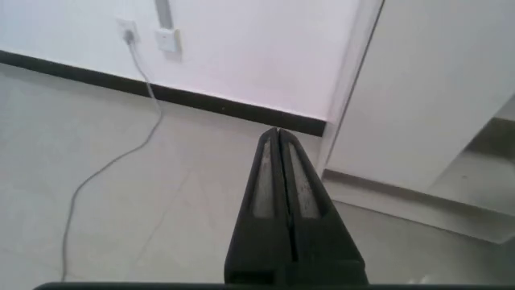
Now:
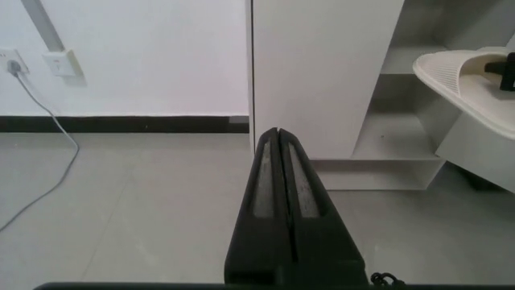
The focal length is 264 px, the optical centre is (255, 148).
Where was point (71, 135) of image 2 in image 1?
[158, 102]
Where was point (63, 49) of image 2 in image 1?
[171, 28]
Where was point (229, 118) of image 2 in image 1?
[302, 118]
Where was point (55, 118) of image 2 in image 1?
[149, 85]
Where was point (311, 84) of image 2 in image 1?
[410, 115]
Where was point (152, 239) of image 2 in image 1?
[215, 217]
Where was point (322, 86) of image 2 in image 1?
[420, 119]
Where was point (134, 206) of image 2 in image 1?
[203, 182]
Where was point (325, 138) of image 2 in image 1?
[405, 167]
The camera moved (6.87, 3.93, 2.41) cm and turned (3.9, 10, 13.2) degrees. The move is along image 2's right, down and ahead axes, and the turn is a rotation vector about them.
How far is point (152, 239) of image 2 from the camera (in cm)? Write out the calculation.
Match in image 1: (215, 217)
Lens distortion: small
Without the rotation = (215, 217) rotated by (-3.9, -10, -13.2) degrees = (185, 253)
Disparity in x = 185 - 152 = 33 px
Pixels from centre = 185 - 255 = -70 px
Depth = (focal length * move right - pixels from centre * move ahead) / disparity = (264 * 6.87 - (-70) * 2.41) / 33 = (1813.68 - (-168.7)) / 33 = 1982.38 / 33 = 60.1 cm
